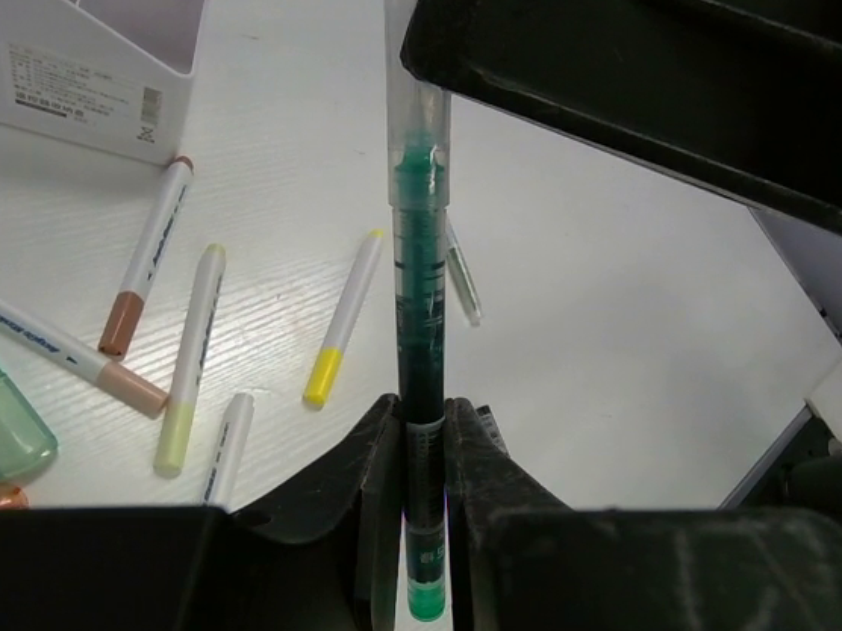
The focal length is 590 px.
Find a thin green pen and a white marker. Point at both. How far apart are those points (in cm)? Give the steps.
Thin green pen: pixel (418, 108), depth: about 10.2 cm
White marker: pixel (176, 432), depth: about 27.6 cm
Offset in the image plane: about 14.7 cm
Depth offset = 27.6 - 10.2 = 17.4 cm
Straight-line distance = sqrt(offset in the image plane^2 + depth offset^2) = sqrt(14.7^2 + 17.4^2) = 22.8 cm
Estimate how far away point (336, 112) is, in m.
0.412
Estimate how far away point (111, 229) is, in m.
0.306
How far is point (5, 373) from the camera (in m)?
0.253
